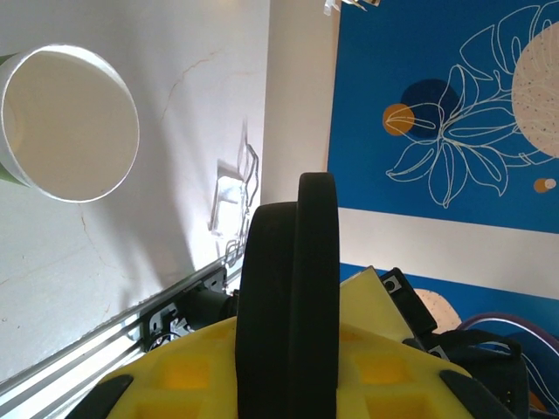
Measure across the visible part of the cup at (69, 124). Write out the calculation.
True span ~ 8.4 cm
Edge pixels: (69, 45), (69, 201)
Span in the image = 201 - 45 = 156 px
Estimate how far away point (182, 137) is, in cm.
45.8
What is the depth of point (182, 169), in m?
0.468
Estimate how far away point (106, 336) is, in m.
0.377
